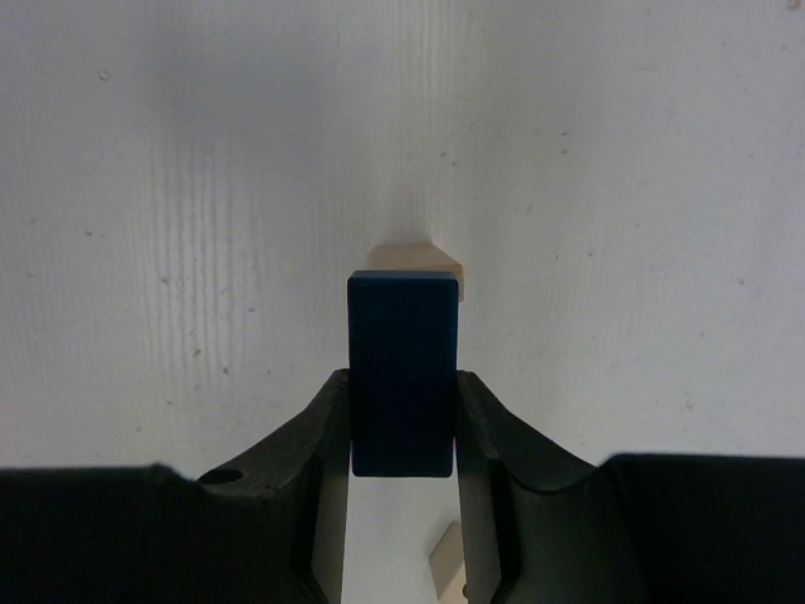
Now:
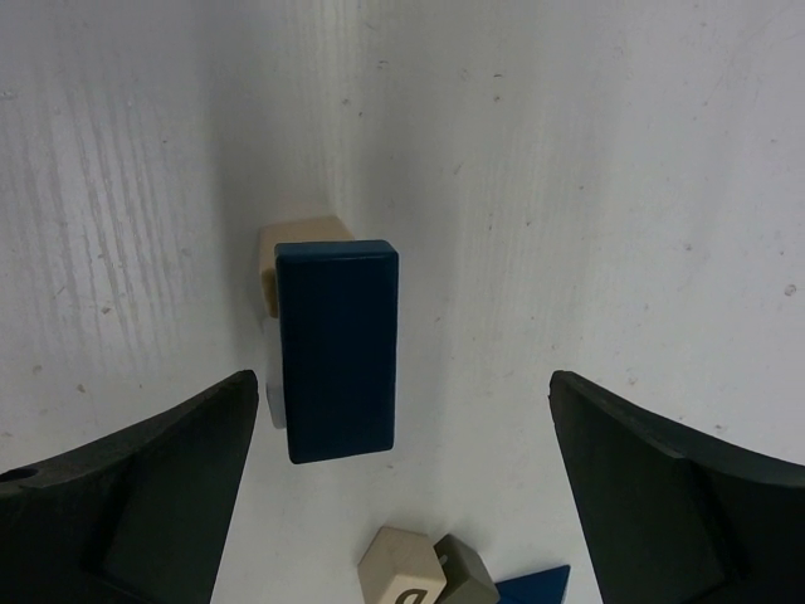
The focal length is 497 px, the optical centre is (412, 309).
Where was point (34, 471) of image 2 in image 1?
on the gripper
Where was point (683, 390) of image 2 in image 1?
[743, 419]
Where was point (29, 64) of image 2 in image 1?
[225, 129]
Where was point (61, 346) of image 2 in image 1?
[215, 335]
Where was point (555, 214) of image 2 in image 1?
[614, 247]
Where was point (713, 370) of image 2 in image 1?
[774, 402]
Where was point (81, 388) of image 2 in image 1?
[224, 370]
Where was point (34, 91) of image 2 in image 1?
[225, 147]
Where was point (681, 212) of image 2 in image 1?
[732, 249]
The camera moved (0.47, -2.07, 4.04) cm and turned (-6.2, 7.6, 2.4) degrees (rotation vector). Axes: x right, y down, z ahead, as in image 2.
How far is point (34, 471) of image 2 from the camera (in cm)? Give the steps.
In image 1: it moves with the camera, so can't triangulate
Depth by eye ≈ 7.6 cm
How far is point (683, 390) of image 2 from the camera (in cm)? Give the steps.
In image 1: (743, 419)
Lens distortion: small
Without the rotation = (743, 419) rotated by (6.2, -7.6, -2.4) degrees = (654, 346)
Parallax in y = 346 - 390 = -44 px
Pixels from centre = 346 - 309 = 37 px
Depth = (focal length · move down - pixels from centre · move ahead) / parallax = (497 · (-2.07) - 37 · 4.04) / (-44) = (-1028.79 - 149.48) / (-44) = -1178.27 / (-44) = 26.8 cm
